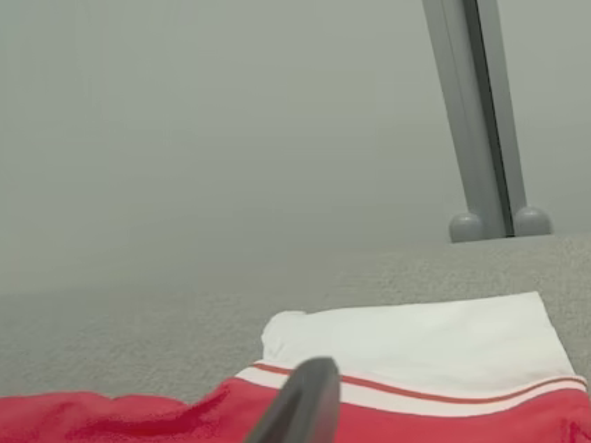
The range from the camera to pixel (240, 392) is 31cm.
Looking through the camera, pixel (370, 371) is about 30cm away.
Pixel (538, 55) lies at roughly 66cm from the camera.
